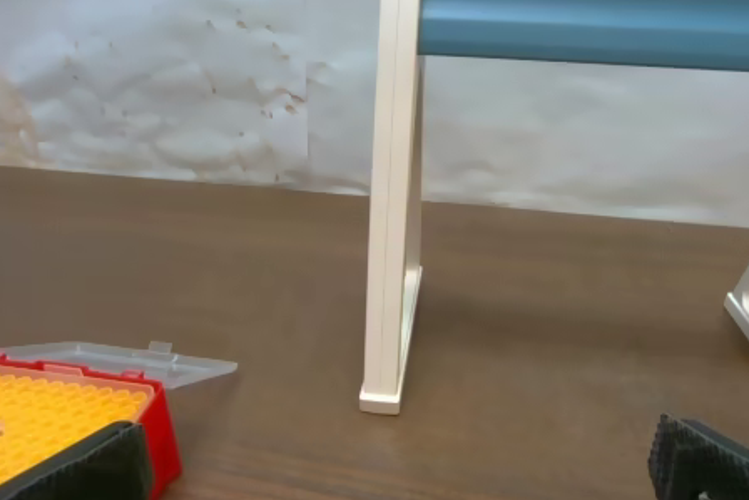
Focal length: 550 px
### what's the forward distance to the box located at 14,423 from the fingertips along the approach axis
Roughly 115 millimetres ahead of the tips.

### Can you confirm the box located at 14,423 lies to the right of the end effector? Write 1 for yes and 0 for no.
0

